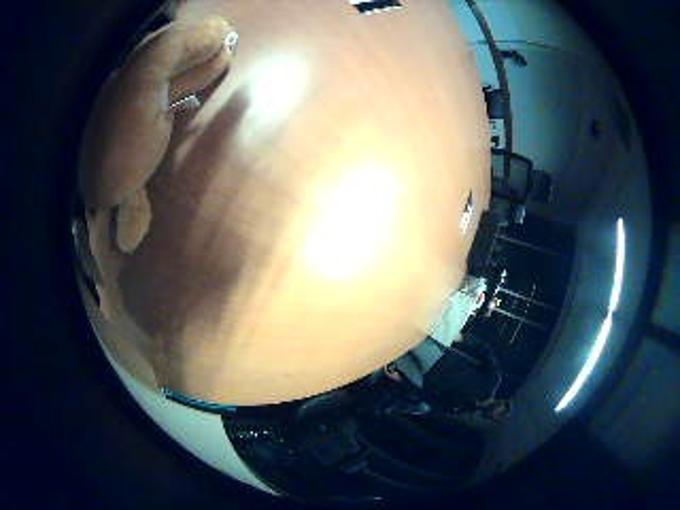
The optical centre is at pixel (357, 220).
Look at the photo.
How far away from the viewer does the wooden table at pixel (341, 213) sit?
17.2 cm

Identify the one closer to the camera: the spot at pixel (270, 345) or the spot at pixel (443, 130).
The spot at pixel (270, 345)

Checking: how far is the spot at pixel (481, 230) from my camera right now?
91.6 cm

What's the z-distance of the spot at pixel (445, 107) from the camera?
28.6 cm

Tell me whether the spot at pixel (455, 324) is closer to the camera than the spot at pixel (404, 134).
No

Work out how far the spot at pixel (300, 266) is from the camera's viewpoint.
15.4 cm

